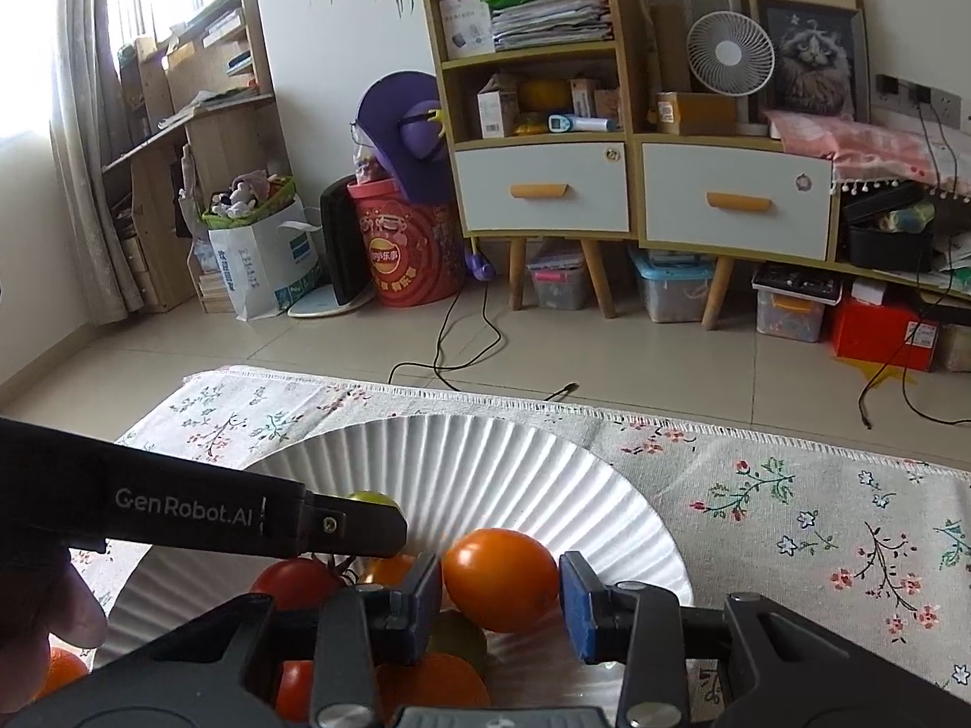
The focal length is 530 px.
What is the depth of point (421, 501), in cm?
21.3
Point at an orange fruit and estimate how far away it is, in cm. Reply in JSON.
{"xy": [433, 679], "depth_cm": 10.3}
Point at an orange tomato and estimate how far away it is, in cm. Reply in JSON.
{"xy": [501, 579], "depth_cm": 13.1}
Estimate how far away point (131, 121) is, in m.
1.537
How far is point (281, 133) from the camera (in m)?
1.391
